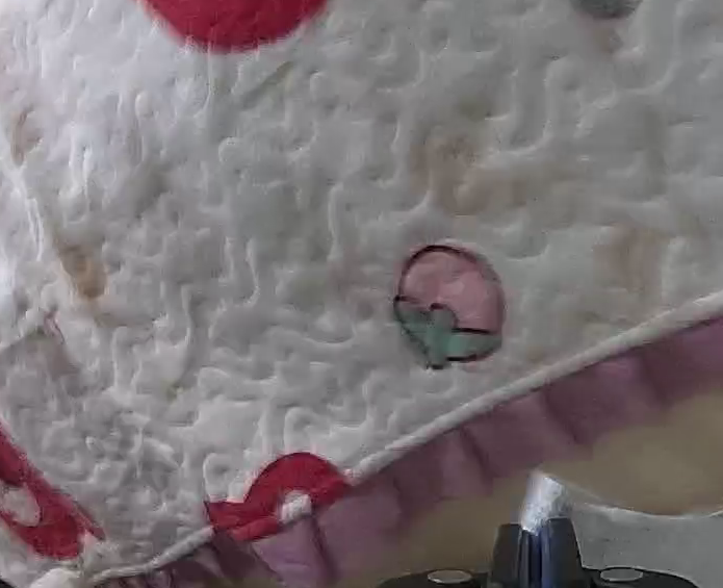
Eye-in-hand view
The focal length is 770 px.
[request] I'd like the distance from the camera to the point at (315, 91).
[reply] Estimated at 377 millimetres.
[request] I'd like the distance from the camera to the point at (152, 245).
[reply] Estimated at 467 millimetres.
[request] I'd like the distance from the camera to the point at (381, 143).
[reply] Estimated at 375 millimetres.
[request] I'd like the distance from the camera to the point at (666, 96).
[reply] Estimated at 309 millimetres.
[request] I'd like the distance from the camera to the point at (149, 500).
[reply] Estimated at 593 millimetres.
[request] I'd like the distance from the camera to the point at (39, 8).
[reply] Estimated at 448 millimetres.
